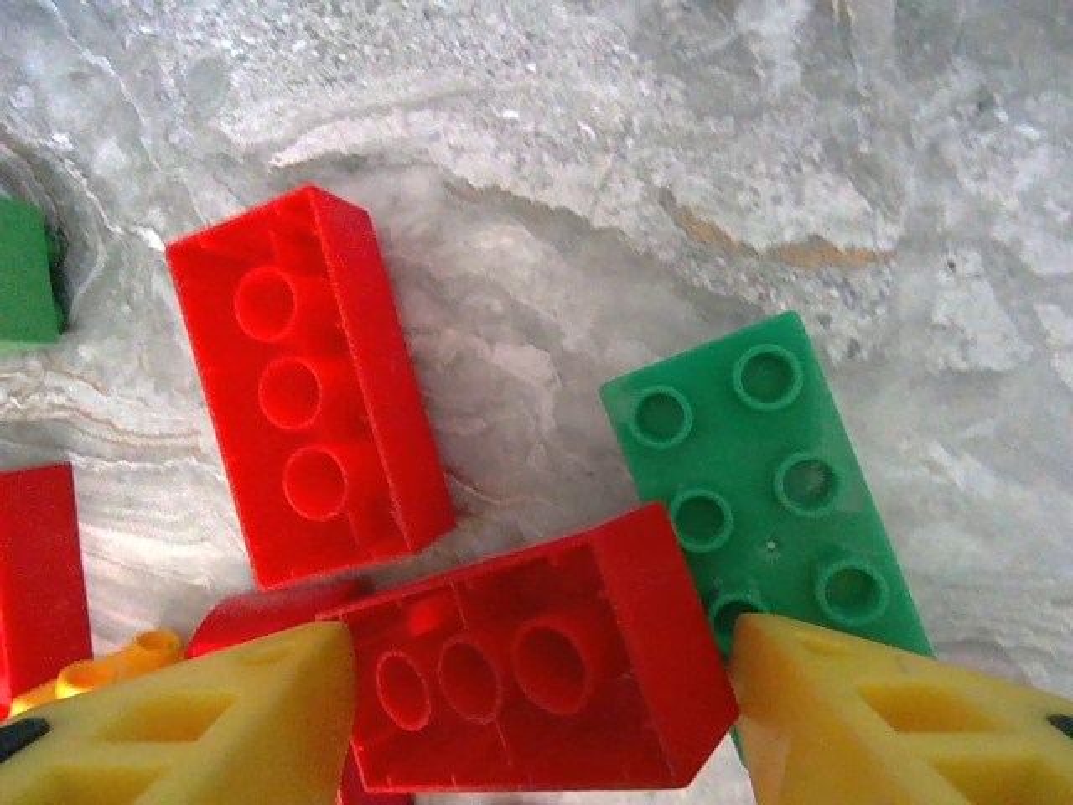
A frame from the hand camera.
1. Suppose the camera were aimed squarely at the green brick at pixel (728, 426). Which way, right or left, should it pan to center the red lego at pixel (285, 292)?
left
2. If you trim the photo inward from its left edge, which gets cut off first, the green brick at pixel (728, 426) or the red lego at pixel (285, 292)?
the red lego
